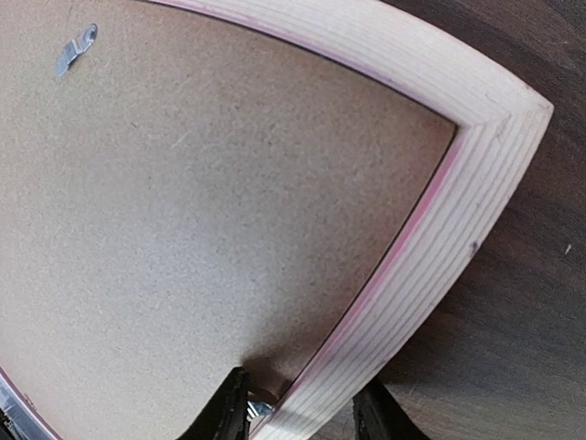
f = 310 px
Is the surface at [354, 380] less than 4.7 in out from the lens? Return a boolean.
True
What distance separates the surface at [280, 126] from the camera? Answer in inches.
Around 2.9 in
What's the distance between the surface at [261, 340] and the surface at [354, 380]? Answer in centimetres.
Around 3.0 cm
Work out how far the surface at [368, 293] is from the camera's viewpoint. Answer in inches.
Around 2.7 in
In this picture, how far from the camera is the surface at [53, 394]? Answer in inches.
Around 5.8 in
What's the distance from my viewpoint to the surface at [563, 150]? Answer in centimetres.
Around 5.9 cm
